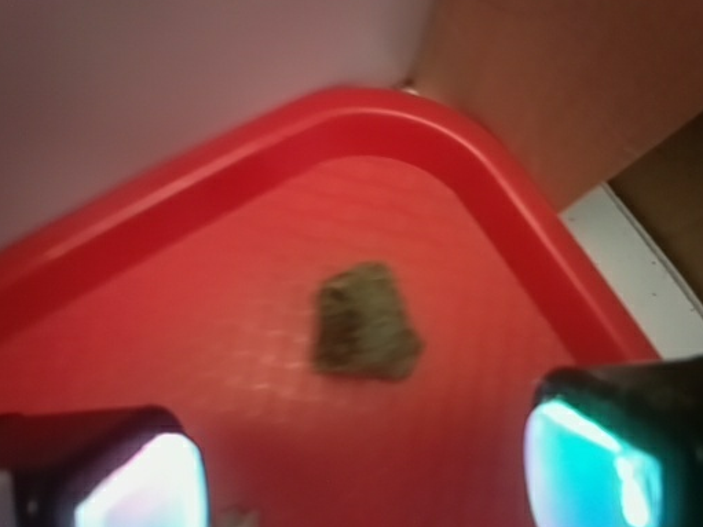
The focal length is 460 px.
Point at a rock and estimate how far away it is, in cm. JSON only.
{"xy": [362, 325], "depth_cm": 11.3}
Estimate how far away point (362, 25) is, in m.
0.14
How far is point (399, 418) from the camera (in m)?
0.14
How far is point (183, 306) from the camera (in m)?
0.14
